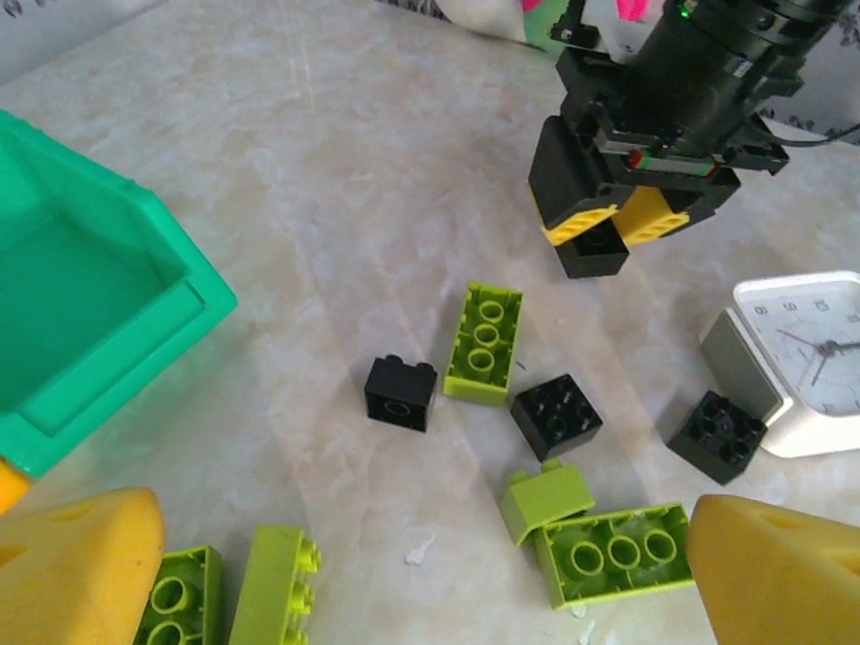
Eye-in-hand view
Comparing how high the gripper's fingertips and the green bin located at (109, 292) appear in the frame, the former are lower.
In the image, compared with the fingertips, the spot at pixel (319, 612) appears lower.
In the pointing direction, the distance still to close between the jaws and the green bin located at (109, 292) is 0.220 meters.
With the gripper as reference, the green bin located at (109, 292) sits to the left.
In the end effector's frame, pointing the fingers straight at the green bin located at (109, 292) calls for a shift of 0.188 meters left and 0.047 meters down.
